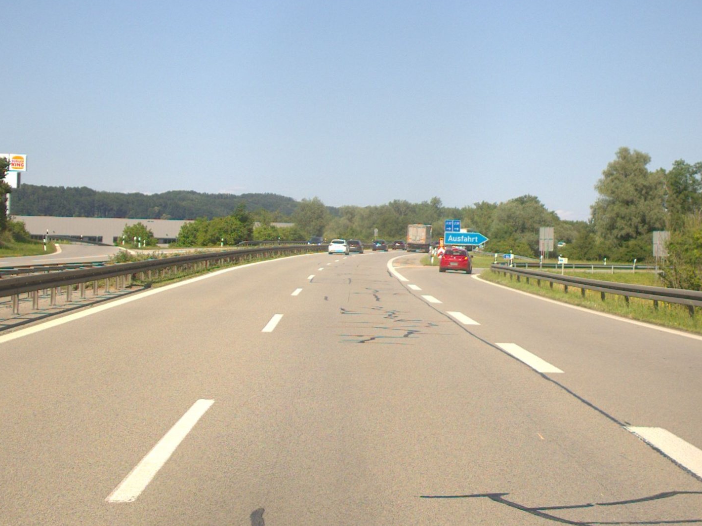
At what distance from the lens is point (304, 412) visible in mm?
14910

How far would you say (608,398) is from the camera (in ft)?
54.6

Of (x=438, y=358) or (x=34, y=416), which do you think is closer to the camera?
(x=34, y=416)

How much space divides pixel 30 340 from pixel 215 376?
6.22m

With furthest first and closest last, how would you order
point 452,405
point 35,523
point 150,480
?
point 452,405
point 150,480
point 35,523

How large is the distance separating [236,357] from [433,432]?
315 inches

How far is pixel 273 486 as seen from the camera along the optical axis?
34.1 ft

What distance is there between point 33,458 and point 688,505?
176 inches

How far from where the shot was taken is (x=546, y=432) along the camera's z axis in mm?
13695

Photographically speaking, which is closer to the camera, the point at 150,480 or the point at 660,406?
the point at 150,480

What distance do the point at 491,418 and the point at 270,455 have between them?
3219mm

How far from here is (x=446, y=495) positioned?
10.3m

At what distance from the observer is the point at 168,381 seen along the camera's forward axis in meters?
17.6

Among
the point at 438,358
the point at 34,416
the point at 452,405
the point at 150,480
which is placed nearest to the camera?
the point at 150,480

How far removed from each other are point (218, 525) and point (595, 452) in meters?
4.16

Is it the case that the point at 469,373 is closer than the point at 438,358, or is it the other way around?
the point at 469,373

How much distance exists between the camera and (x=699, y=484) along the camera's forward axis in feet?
35.5

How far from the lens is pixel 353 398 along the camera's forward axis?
16172 millimetres

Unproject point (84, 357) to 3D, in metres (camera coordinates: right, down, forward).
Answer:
(-3.24, 1.15, 20.63)

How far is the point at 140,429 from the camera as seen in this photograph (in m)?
13.3

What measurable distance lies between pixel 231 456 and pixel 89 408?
3.39 meters

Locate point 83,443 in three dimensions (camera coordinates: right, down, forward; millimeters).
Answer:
(-1963, 1320, 12454)

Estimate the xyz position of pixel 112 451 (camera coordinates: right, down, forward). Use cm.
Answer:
(-169, 133, 1205)
